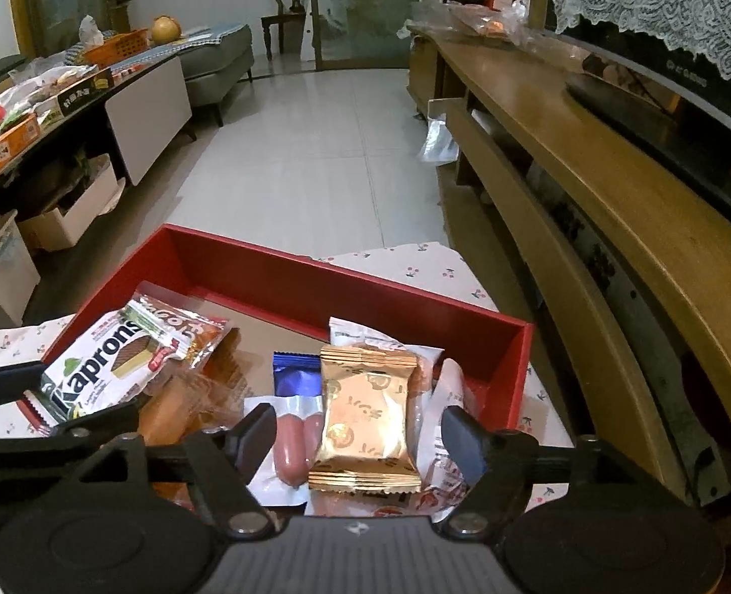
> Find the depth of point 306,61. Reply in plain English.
Approximately 228.3 cm.
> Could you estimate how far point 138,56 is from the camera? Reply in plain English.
It's 109.3 cm away.
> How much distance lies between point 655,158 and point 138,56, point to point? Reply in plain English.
~170.1 cm
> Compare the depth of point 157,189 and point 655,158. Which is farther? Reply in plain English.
Farther: point 157,189
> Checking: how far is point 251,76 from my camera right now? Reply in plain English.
200.9 cm from the camera.
